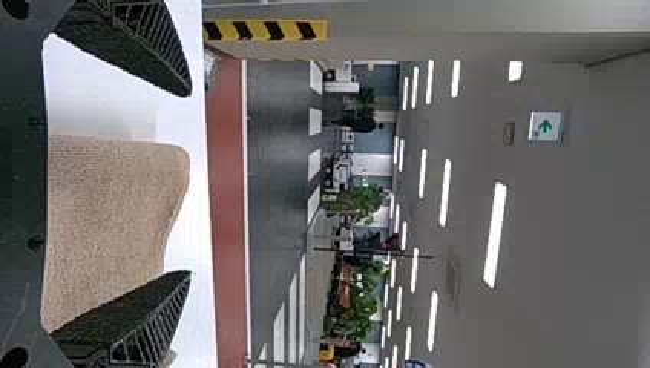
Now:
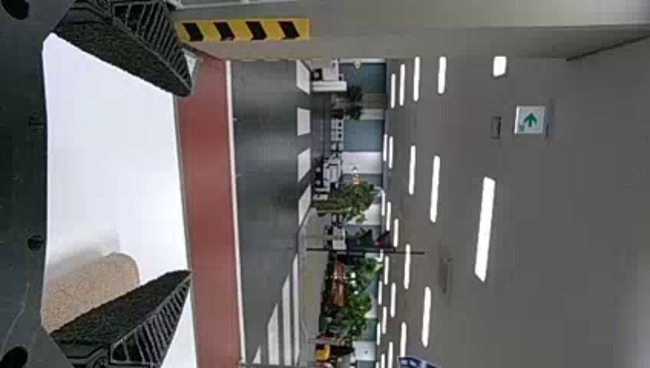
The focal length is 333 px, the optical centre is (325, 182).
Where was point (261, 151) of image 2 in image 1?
[273, 150]
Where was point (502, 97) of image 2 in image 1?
[516, 102]
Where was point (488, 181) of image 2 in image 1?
[500, 187]
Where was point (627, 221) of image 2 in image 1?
[643, 231]
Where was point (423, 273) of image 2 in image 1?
[431, 278]
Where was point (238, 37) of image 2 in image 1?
[256, 37]
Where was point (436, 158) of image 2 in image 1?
[447, 162]
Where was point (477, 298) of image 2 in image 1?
[485, 304]
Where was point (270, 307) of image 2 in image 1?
[276, 306]
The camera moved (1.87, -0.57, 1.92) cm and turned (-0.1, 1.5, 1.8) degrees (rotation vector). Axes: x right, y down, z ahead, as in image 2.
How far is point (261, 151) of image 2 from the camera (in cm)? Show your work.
In image 1: (273, 150)
Lens distortion: small
With the camera's turn undone = (273, 150) rotated by (0.1, -1.5, -1.8) degrees = (263, 151)
Shift in x = 263 - 261 = 2 px, too small to triangulate
Depth by eye ≈ 407.3 cm
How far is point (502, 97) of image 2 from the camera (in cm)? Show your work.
In image 1: (516, 102)
Lens distortion: small
With the camera's turn undone = (516, 102) rotated by (0.1, -1.5, -1.8) degrees = (502, 97)
Shift in x = 502 - 502 = 0 px, too small to triangulate
Depth by eye ≈ 363.2 cm
